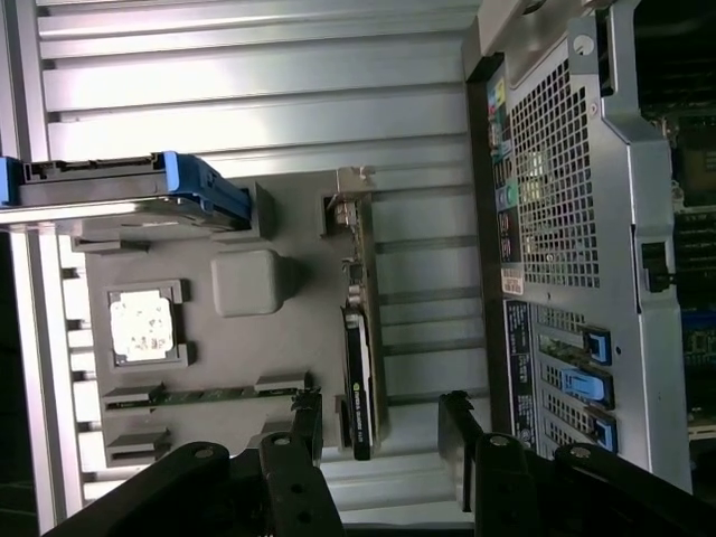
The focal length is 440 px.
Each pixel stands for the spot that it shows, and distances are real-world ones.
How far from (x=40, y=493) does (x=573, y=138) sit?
0.443 metres

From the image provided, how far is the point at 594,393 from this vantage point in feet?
0.662

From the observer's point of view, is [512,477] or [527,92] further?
[527,92]

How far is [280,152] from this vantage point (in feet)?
1.103

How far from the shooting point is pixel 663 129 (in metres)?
0.318

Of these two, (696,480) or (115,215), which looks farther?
(696,480)

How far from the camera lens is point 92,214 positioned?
0.186 m

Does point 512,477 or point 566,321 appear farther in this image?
point 566,321

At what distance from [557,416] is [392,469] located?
13.1 cm

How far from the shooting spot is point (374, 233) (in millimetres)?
339

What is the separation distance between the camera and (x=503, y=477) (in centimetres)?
8.8

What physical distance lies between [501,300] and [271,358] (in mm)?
177

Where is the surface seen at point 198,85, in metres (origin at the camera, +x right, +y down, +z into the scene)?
(-0.121, -0.144, 0.334)

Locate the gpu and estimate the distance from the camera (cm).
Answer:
(361, 335), 25.8 cm

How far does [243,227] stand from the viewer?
0.294 m

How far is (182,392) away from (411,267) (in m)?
0.196

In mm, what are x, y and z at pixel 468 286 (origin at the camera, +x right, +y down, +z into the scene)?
(86, 10, 339)

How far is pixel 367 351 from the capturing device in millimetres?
259
